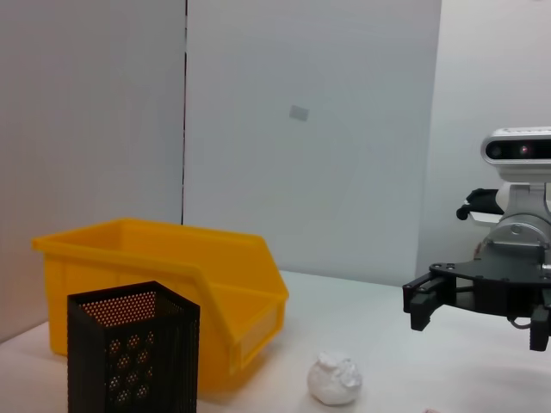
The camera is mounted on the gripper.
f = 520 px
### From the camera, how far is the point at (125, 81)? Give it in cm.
71.7 cm

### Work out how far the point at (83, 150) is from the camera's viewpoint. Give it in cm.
64.7 cm

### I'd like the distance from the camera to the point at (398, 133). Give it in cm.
80.0 cm

